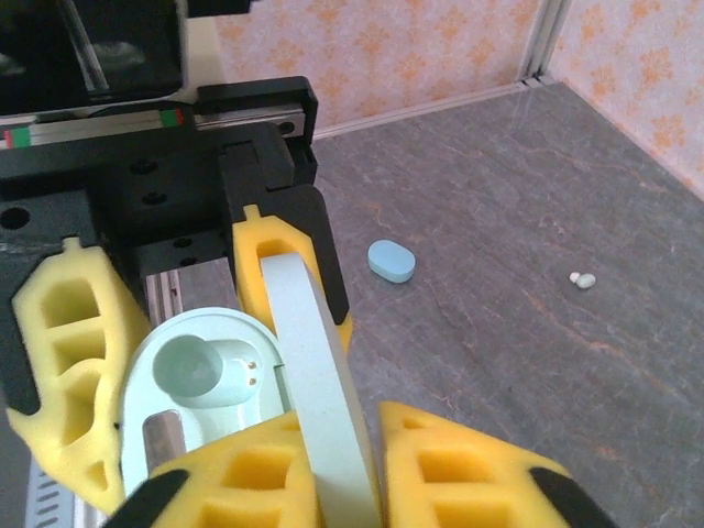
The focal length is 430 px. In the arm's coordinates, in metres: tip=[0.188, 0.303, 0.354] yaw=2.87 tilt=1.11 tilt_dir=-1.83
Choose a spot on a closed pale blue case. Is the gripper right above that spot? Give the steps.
Closed pale blue case: at (393, 261)
Spot straight below the gripper: (358, 422)
Error right in the image ≈ 0.038 m
Error up in the image ≈ 0.281 m
Image right, in the arm's axes = (cos(yaw), sin(yaw)) = (cos(2.87), sin(2.87)) = (-0.963, 0.268)
Image up, in the arm's axes = (-sin(yaw), cos(yaw)) = (-0.268, -0.963)
Move = error right · image right + error up · image up = 0.038 · (-0.963, 0.268) + 0.281 · (-0.268, -0.963) = (-0.112, -0.260) m
Target = tip + move = (0.188, 0.303) + (-0.112, -0.260) = (0.076, 0.043) m
Distance to move = √((-0.112)² + (-0.260)²) = 0.283 m
Lined up (within 0.02 m)? 0.283 ≥ 0.02, so no
